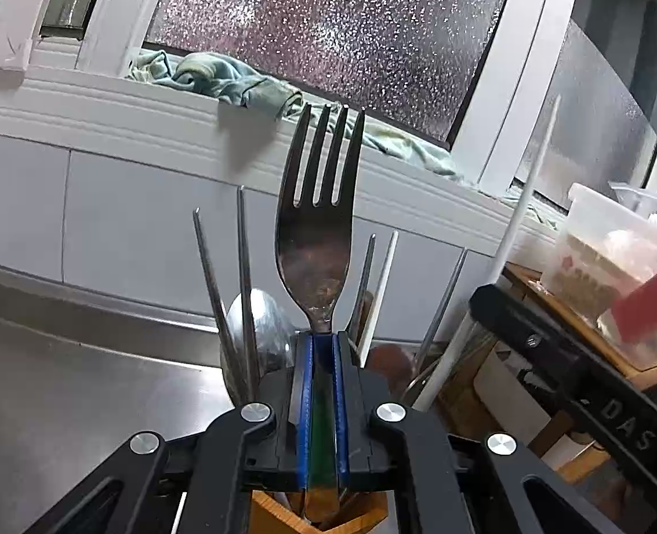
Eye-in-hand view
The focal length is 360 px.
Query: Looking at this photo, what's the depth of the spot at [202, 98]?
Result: It's 24.1 centimetres away.
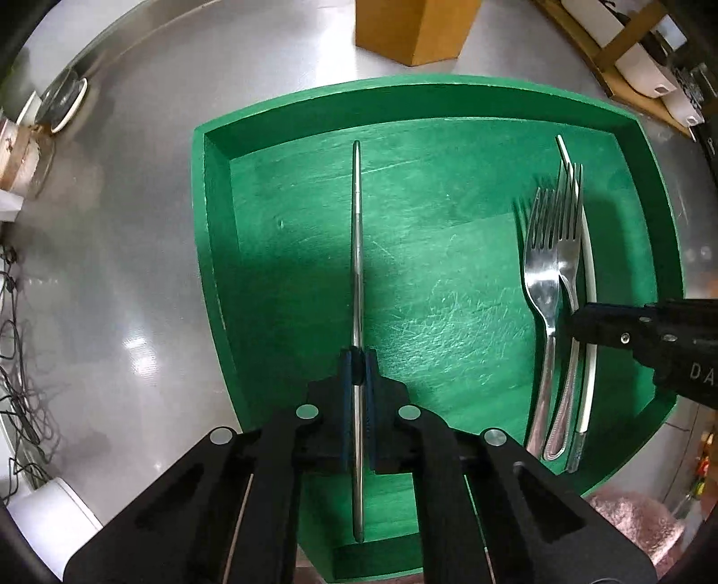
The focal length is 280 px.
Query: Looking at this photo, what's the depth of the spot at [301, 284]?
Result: It's 12.8 centimetres away.
